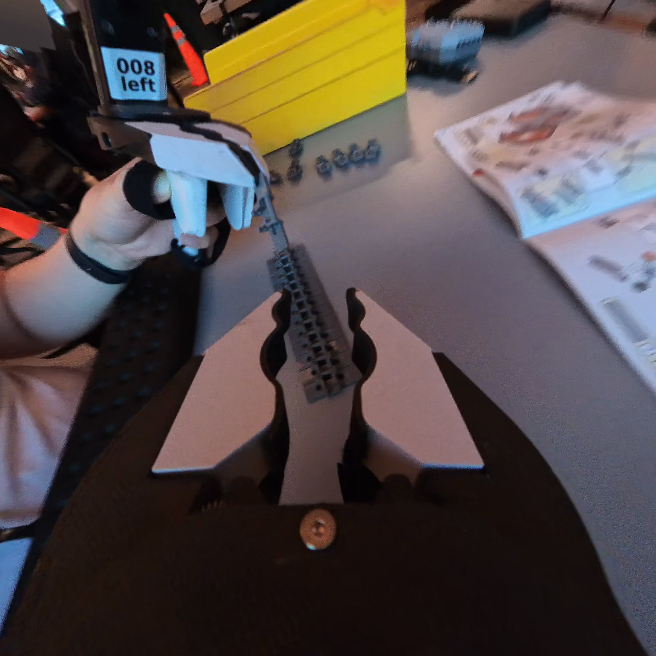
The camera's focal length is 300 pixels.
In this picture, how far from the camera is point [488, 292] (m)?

0.203

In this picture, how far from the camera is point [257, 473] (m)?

0.073

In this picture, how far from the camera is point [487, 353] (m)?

0.182

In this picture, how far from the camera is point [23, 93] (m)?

2.145

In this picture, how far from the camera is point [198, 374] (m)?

0.087

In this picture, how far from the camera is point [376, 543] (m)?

0.050

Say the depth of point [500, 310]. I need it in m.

0.194

